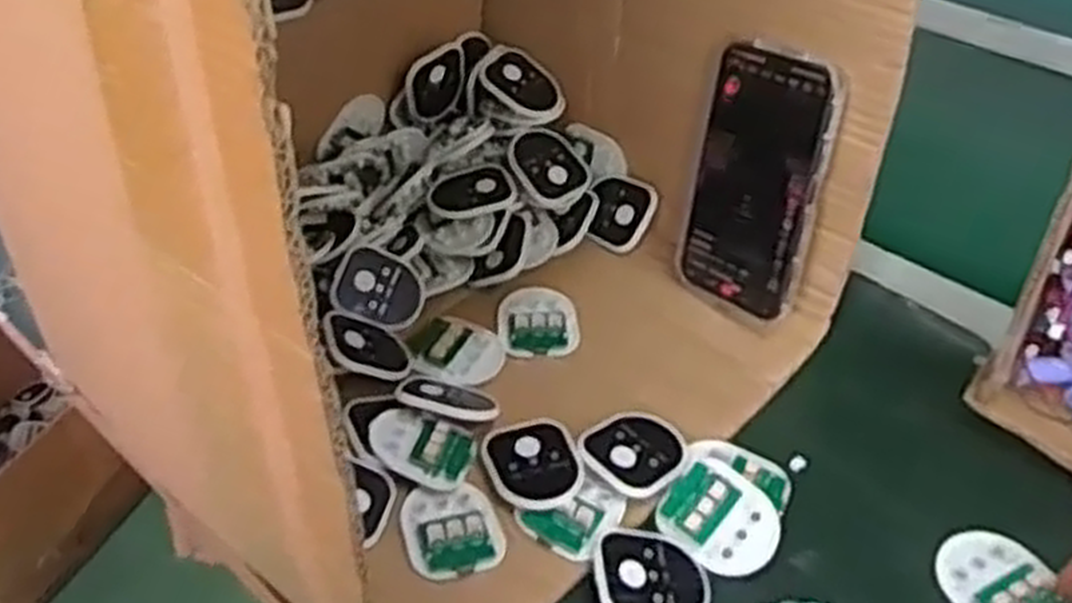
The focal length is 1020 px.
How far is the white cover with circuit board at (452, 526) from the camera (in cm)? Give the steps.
Opposite edges: (400, 533), (504, 534)
Actual size ≈ 5.5 cm
Size in the image = sqrt((504 - 400)^2 + (534 - 533)^2) = 104 px
Distance = focal length * actual size / size in the image = 1020 * 5.5 / 104 = 53.9 cm
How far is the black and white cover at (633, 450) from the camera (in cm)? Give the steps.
Opposite edges: (594, 426), (667, 486)
Actual size ≈ 5.2 cm
Size in the image = sqrt((667 - 594)^2 + (486 - 426)^2) = 94 px
Distance = focal length * actual size / size in the image = 1020 * 5.2 / 94 = 56.4 cm
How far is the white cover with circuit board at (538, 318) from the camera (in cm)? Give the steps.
Opposite edges: (496, 323), (579, 324)
Actual size ≈ 5.3 cm
Size in the image = sqrt((579 - 496)^2 + (324 - 323)^2) = 83 px
Distance = focal length * actual size / size in the image = 1020 * 5.3 / 83 = 65.1 cm
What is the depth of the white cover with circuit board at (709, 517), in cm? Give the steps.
Opposite edges: (669, 485), (773, 559)
Actual size ≈ 6.7 cm
Size in the image = sqrt((773 - 669)^2 + (559 - 485)^2) = 128 px
Distance = focal length * actual size / size in the image = 1020 * 6.7 / 128 = 53.4 cm
